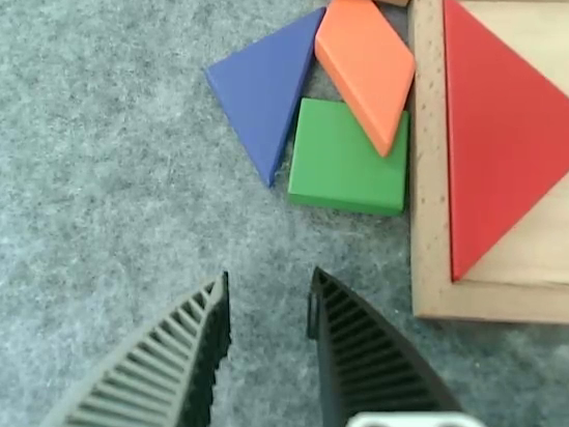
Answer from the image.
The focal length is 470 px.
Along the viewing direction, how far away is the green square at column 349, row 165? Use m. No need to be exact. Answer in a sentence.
Its depth is about 0.14m.

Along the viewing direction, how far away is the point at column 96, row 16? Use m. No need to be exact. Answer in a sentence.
Its depth is about 0.16m.

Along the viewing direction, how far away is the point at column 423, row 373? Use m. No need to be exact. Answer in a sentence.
Its depth is about 0.09m.

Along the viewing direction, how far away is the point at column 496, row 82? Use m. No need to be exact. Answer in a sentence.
Its depth is about 0.14m.

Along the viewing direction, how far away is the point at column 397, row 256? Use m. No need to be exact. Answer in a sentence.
Its depth is about 0.14m.

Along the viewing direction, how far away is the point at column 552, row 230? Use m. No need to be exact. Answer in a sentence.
Its depth is about 0.14m.

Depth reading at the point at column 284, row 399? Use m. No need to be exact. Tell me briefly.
0.14m.

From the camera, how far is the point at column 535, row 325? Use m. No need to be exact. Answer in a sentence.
It's about 0.14m away.

